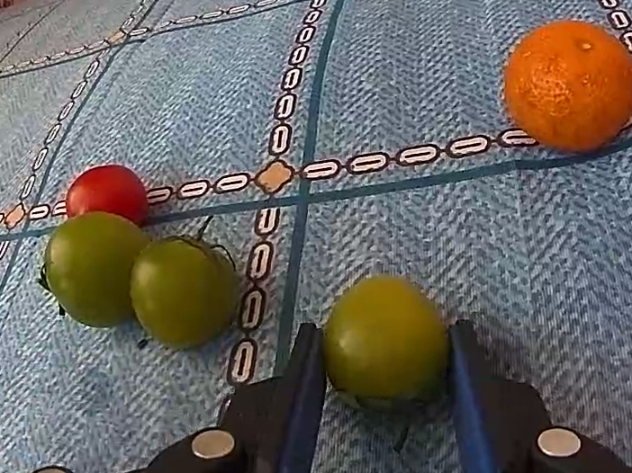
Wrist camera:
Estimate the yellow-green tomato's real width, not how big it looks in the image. Probably around 1.0 in.
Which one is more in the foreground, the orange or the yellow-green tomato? Pretty sure it's the yellow-green tomato.
